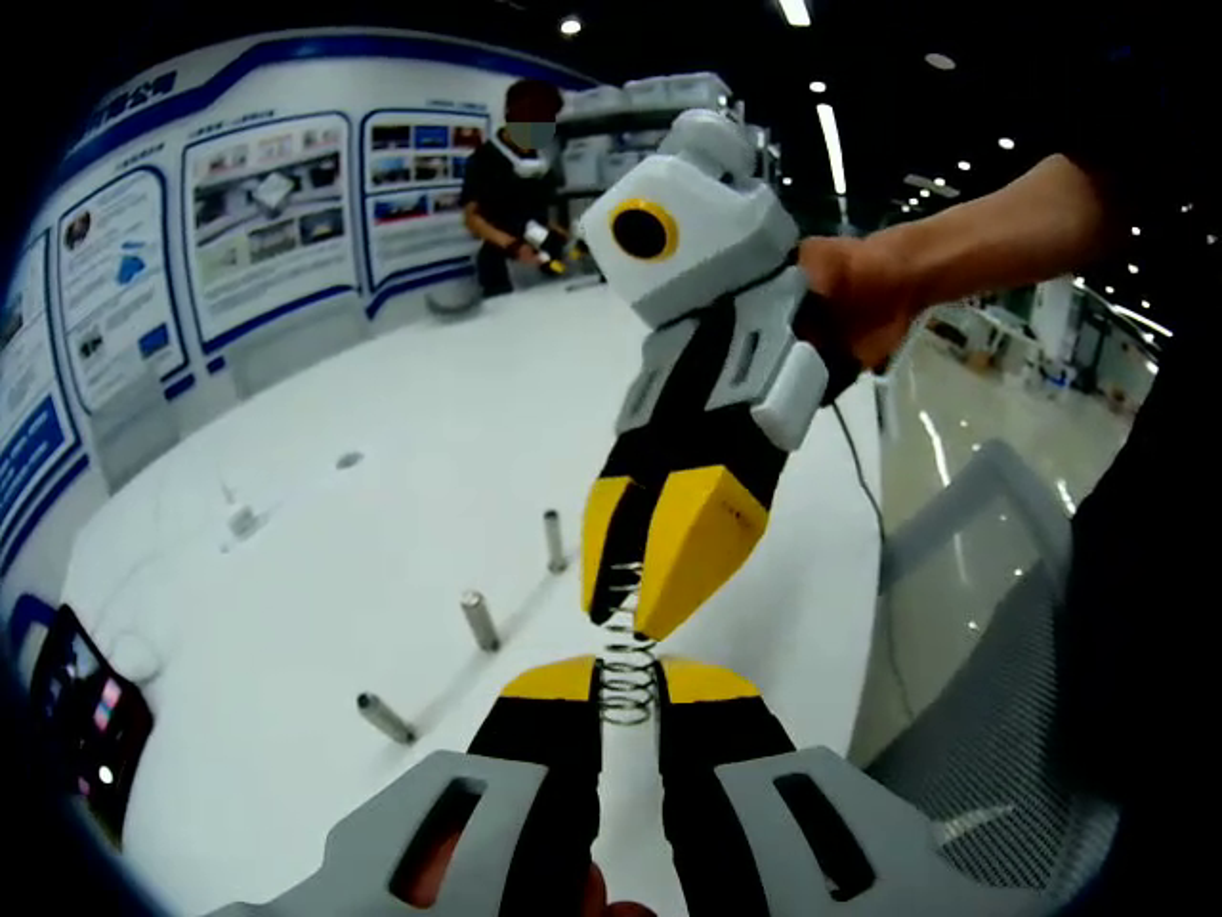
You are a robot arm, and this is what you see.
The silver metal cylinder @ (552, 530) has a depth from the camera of two hundred ninety-two millimetres.
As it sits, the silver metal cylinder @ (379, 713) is fifty-seven millimetres tall.
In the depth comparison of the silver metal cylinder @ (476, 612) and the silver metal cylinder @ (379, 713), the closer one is the silver metal cylinder @ (379, 713).
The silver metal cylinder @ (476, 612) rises fifty-five millimetres from the table.
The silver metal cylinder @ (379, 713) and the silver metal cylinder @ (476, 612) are ninety-one millimetres apart.
